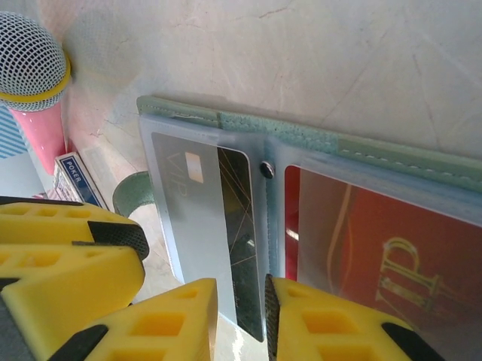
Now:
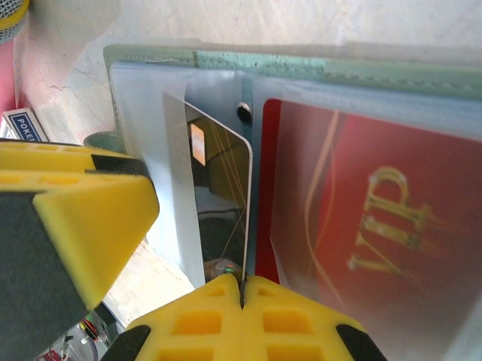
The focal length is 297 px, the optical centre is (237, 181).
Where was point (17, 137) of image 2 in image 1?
[67, 177]
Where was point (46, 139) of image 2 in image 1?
[89, 177]
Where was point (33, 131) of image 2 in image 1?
[79, 171]
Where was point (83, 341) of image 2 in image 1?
hidden
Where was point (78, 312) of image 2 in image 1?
moved
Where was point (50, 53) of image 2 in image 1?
[87, 108]
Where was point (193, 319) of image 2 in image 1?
moved
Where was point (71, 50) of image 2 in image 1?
[102, 105]
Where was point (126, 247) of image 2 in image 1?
moved
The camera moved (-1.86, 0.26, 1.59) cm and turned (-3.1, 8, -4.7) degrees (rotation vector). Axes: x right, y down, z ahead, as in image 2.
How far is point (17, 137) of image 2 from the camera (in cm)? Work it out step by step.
Same point in image 1: (67, 177)
Lens distortion: small
Corrected for the turn = (67, 177) rotated by (3.1, -8, 4.7) degrees = (8, 143)
Disparity in x = 8 - 17 = -9 px, too small to triangulate
Depth by eye ≈ 21.4 cm
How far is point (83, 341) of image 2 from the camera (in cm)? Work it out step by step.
Same point in image 1: hidden, so can't triangulate
Depth by eye ≈ 37.8 cm
